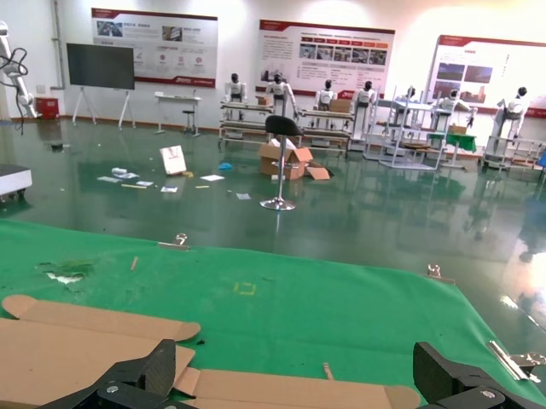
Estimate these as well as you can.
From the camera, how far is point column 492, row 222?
Close to 9.5 feet.
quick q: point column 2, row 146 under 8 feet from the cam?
No
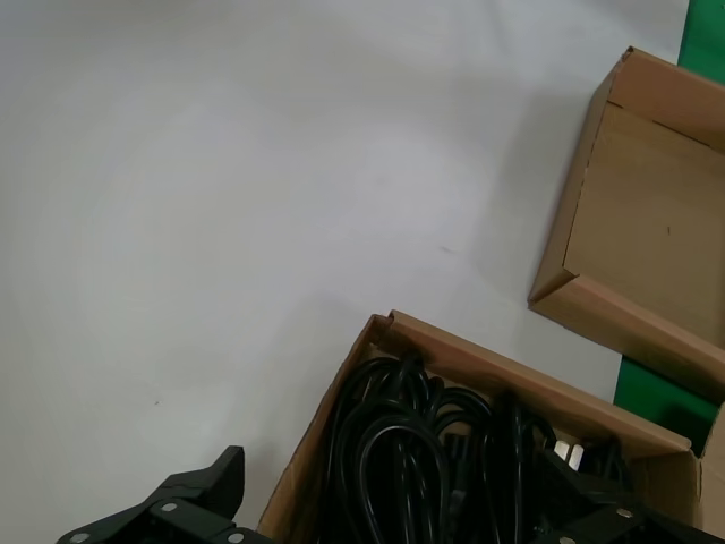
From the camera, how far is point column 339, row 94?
Close to 1.2 feet.
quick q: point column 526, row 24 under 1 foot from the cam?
No
